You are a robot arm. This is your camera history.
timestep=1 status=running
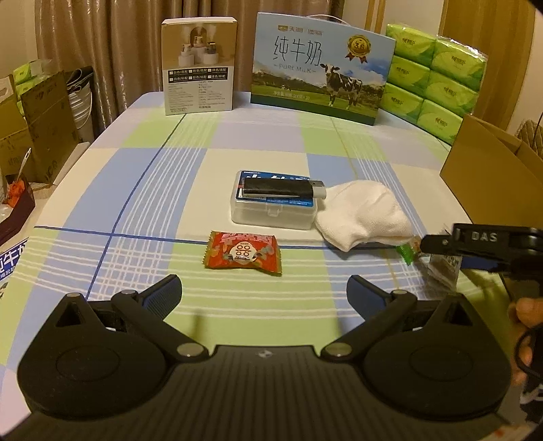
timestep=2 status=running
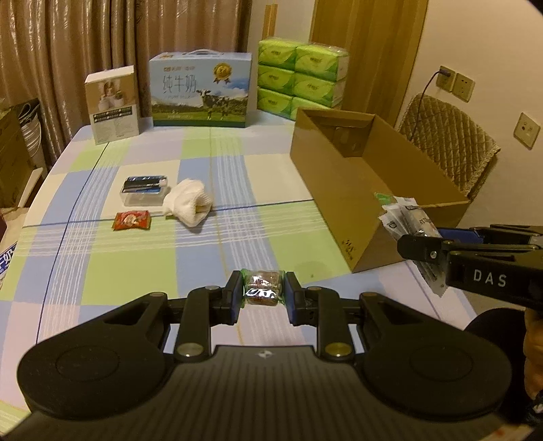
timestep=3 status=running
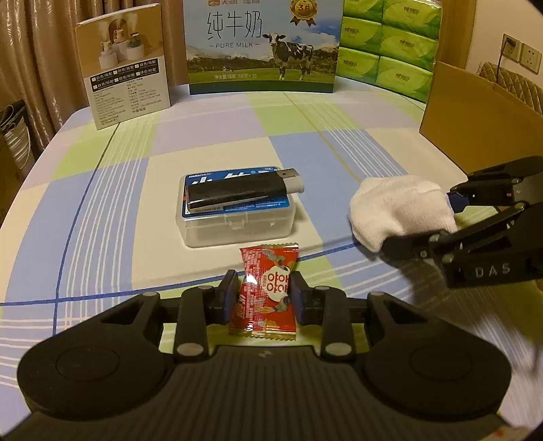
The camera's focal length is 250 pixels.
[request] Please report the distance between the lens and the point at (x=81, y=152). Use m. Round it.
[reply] The camera is 0.28 meters from the point at (x=81, y=152).
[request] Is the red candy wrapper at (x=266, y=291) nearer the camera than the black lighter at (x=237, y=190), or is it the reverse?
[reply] The red candy wrapper.
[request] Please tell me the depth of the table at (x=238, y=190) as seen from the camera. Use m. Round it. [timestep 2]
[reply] Somewhere near 0.48 meters.
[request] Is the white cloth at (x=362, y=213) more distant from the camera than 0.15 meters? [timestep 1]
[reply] Yes.
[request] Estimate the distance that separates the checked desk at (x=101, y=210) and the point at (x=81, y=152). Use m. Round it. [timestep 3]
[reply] roughly 0.15 meters
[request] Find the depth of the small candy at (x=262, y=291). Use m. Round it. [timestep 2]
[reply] That's 0.13 meters.
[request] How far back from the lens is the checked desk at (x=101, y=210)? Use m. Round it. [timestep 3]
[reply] Maybe 0.21 meters.
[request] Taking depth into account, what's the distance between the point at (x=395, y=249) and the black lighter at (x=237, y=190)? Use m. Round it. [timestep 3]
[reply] Close to 0.12 meters.
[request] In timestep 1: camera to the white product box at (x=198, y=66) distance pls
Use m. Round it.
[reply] About 0.38 meters.
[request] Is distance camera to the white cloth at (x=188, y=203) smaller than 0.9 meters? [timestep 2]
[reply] Yes.
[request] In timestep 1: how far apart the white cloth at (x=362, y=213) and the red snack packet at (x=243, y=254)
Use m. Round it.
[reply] About 0.12 meters apart.
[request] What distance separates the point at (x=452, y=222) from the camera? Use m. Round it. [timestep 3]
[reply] It's about 0.13 meters away.
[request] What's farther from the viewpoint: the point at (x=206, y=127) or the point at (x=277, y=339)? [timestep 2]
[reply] My answer is the point at (x=206, y=127).
